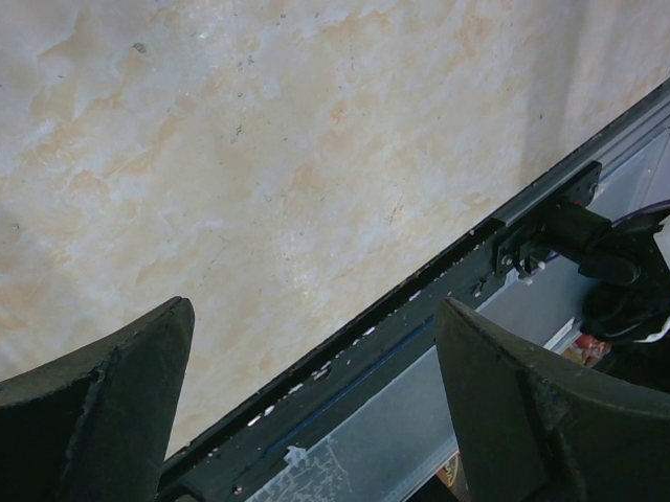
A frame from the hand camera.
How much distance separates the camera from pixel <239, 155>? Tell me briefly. Somewhere near 264 millimetres.
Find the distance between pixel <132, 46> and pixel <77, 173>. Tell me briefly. Best guess: 65 millimetres.
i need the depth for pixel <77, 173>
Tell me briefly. Close to 212 millimetres.
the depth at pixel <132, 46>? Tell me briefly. 199 millimetres or so.
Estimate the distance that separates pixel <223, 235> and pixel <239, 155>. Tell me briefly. roughly 54 millimetres
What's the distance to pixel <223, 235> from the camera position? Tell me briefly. 287 millimetres.
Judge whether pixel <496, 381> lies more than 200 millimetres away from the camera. no
